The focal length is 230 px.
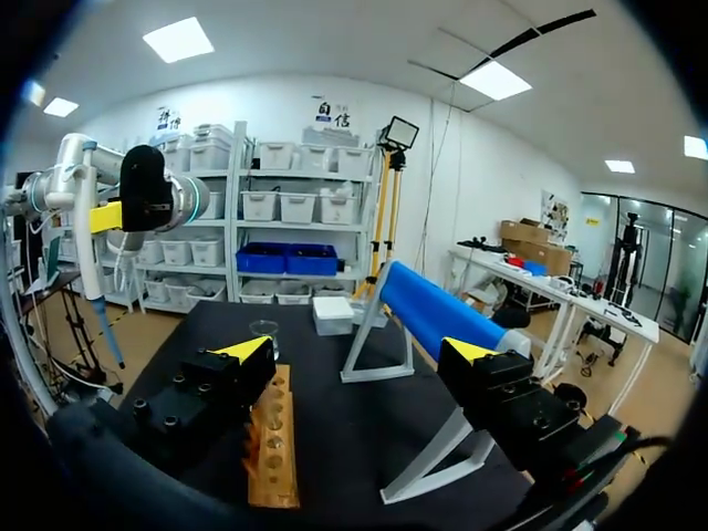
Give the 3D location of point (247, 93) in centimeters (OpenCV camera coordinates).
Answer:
(-121.8, -180.6, 185.4)

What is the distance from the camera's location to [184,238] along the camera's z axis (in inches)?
78.51

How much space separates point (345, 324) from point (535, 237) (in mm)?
3418

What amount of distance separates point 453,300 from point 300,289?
217.2 centimetres

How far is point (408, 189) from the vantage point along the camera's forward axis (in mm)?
2510

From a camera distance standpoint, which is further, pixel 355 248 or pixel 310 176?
pixel 355 248

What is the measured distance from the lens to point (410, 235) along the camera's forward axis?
263.7 centimetres

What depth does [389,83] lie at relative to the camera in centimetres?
210.6

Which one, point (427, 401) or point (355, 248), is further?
point (355, 248)

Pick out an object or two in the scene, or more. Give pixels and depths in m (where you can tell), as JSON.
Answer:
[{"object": "rack", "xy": [271, 438], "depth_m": 0.209}, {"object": "glass beaker", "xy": [264, 329]}]

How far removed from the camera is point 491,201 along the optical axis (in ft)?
9.282

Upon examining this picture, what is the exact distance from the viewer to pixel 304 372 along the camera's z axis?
0.462 metres

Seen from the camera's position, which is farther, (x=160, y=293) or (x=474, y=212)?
(x=474, y=212)

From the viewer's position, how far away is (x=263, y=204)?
1681 millimetres

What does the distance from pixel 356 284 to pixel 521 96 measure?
2906 millimetres

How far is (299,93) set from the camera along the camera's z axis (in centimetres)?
199.5

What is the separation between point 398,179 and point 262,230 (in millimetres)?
1456

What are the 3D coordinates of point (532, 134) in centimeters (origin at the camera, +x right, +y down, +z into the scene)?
(265.0, -189.9, 243.2)
